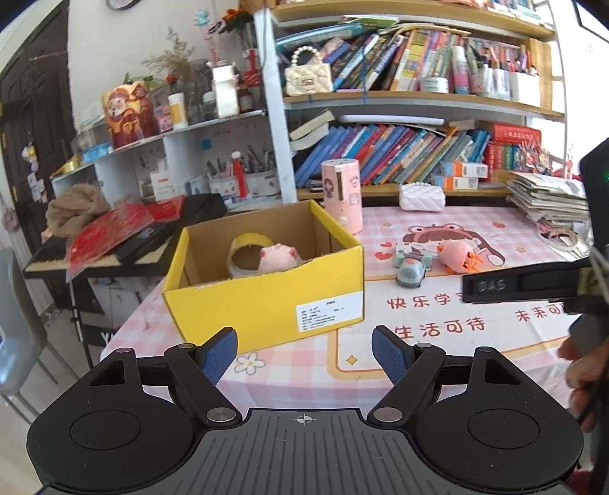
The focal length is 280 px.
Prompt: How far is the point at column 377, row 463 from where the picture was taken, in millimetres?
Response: 44 millimetres.

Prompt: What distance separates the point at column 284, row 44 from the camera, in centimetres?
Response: The depth is 60.6 centimetres.

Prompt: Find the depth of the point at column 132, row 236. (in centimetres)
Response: The camera is 69.1 centimetres from the point at column 132, row 236.

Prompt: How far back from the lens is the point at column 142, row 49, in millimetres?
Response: The camera is 807 millimetres from the point at column 142, row 49.

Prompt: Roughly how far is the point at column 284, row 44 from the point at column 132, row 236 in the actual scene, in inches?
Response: They're about 26.8 inches apart.

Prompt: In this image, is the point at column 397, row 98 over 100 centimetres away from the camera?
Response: No

